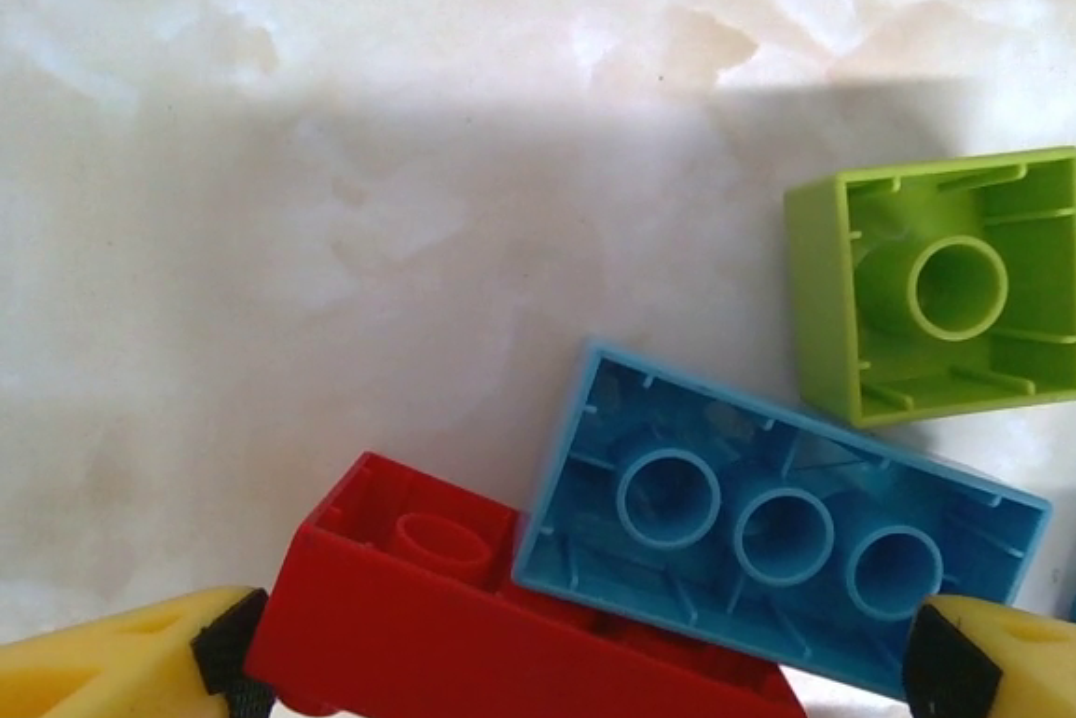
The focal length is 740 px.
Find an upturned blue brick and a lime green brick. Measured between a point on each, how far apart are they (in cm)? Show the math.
Upturned blue brick: at (784, 530), depth ≈ 10.0 cm
Lime green brick: at (942, 280), depth ≈ 9.8 cm
Difference across the image ≈ 4.0 cm
Depth difference = 10.0 − 9.8 = 0.2 cm
Total distance = √(difference across the image² + depth difference²) = √(4.0² + 0.2²) = 4.0 cm
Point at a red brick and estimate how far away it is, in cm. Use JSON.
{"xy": [485, 644], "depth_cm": 8.0}
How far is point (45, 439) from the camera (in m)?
0.11
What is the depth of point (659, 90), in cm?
10.8
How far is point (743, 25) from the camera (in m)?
0.11
